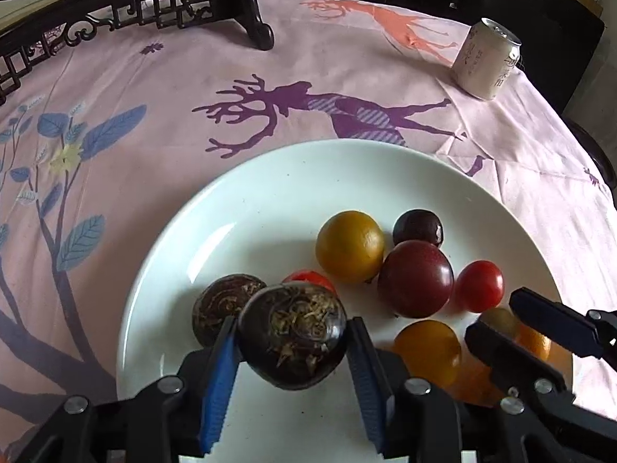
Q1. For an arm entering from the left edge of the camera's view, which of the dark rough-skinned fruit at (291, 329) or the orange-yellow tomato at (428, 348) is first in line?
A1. the dark rough-skinned fruit

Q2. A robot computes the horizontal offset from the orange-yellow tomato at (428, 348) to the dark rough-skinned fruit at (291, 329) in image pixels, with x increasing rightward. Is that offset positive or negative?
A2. negative

